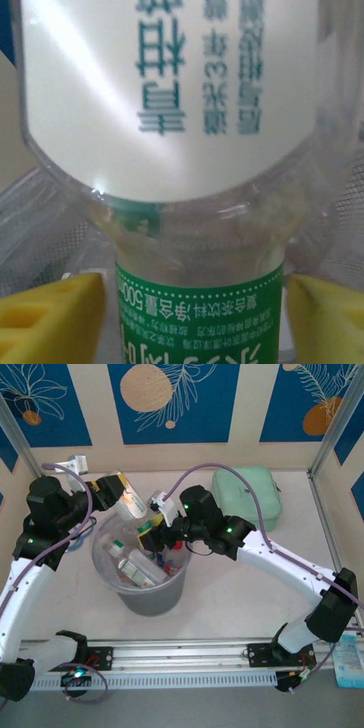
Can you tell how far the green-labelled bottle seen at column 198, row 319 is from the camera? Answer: approx. 0.071 metres
